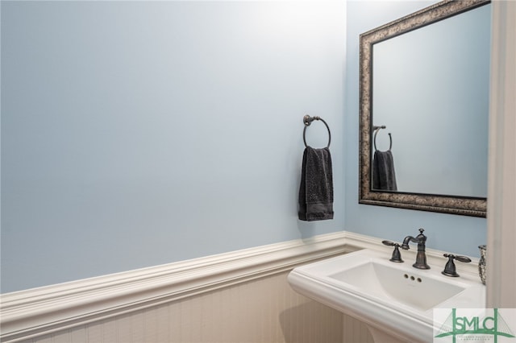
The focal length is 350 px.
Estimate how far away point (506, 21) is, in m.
0.64
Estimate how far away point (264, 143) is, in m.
1.56
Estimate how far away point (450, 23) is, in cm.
147.8
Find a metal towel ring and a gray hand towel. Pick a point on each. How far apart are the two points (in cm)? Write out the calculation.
Metal towel ring: at (309, 122), depth ≈ 168.9 cm
Gray hand towel: at (316, 185), depth ≈ 162.1 cm
Offset across the image ≈ 29.9 cm
Depth offset = 168.9 - 162.1 = 6.8 cm
Distance = √(offset across the image² + depth offset²) = √(29.9² + 6.8²) = 30.7 cm
